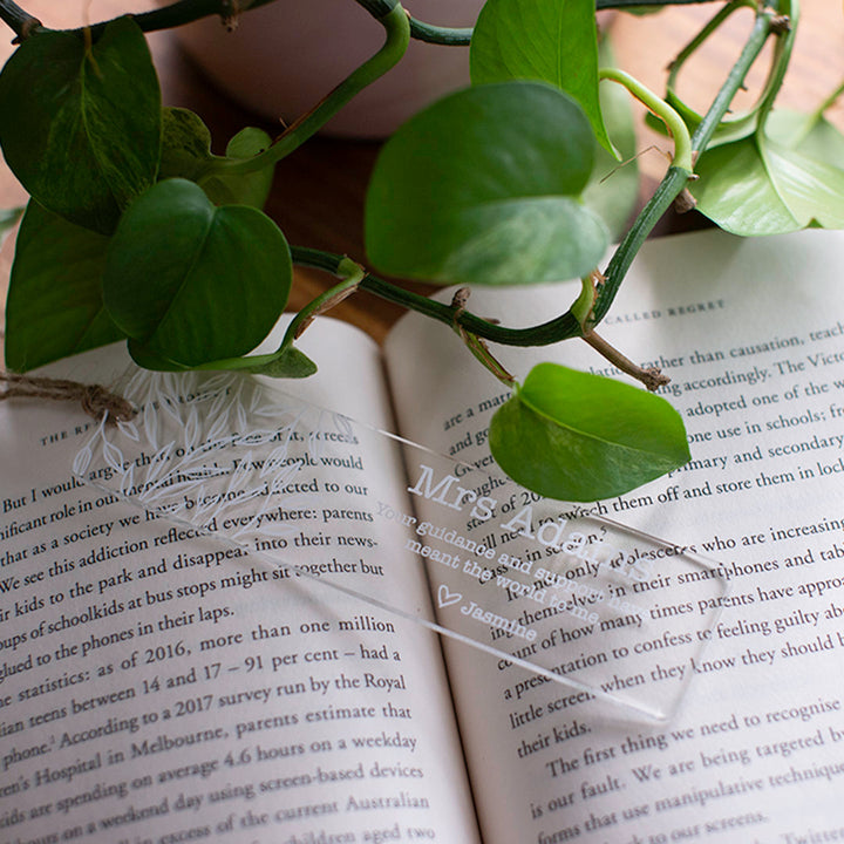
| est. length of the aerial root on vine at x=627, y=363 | 0.021 m. |
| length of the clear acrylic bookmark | 0.149 m. |
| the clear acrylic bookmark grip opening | 0.038 m. |
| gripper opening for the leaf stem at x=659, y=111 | 0.003 m. |
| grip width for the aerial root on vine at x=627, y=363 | 0.003 m. |
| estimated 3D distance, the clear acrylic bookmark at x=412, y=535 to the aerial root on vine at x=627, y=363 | 0.066 m. |
